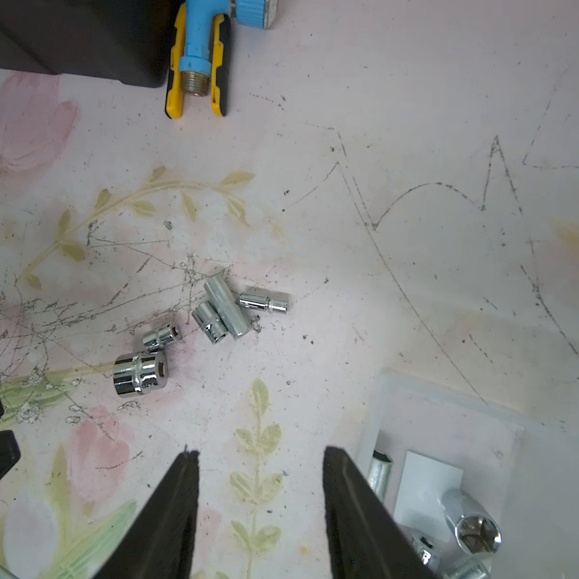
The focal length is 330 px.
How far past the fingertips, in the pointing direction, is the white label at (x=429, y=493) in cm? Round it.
~7 cm.
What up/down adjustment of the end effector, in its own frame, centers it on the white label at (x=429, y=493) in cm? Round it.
Down by 13 cm.
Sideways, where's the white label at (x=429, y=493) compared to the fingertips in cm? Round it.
Right by 11 cm.
